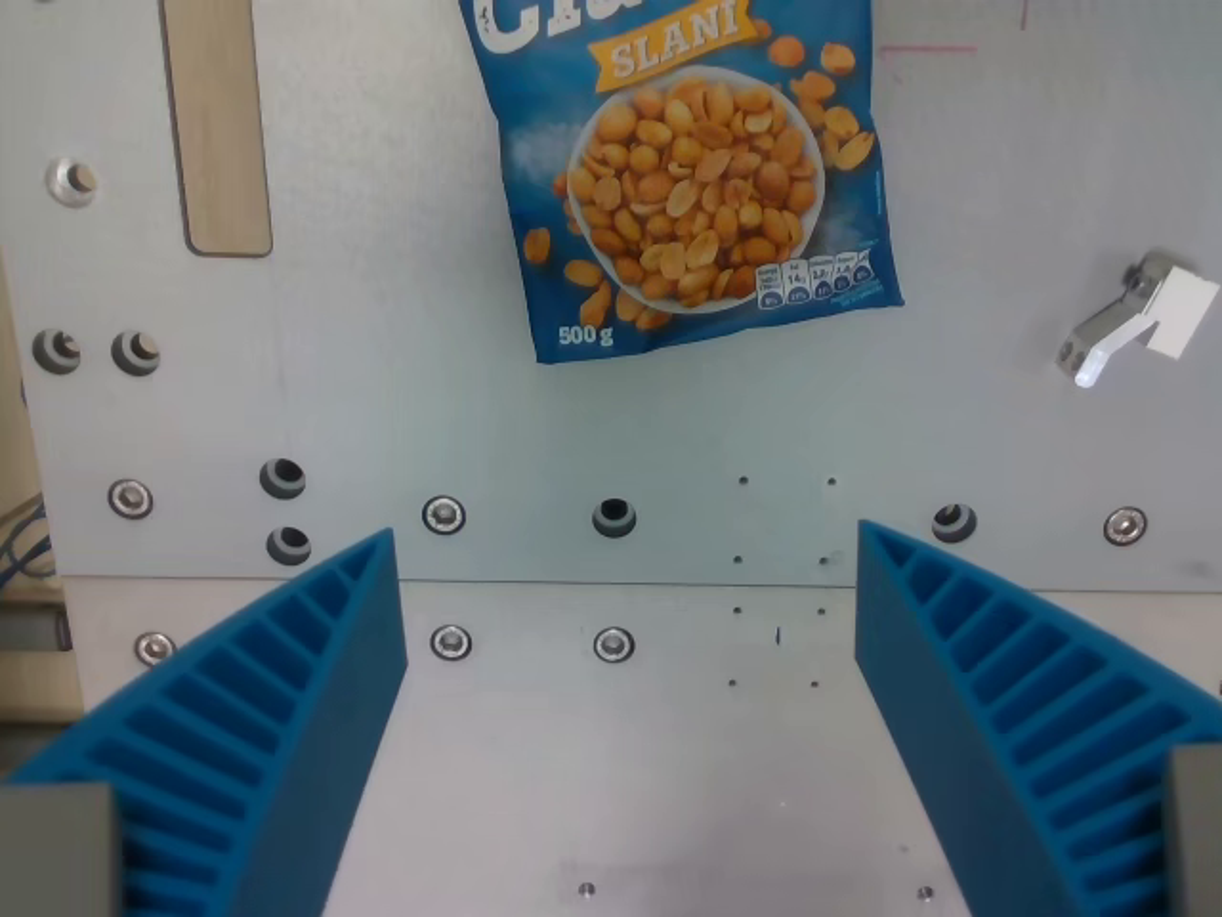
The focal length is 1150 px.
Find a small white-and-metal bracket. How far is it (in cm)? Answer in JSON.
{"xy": [1137, 321], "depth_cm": 36.6}
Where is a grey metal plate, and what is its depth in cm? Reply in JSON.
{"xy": [573, 402], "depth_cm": 39.0}
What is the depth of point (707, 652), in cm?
43.3
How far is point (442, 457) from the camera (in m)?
0.40
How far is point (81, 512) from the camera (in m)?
0.40
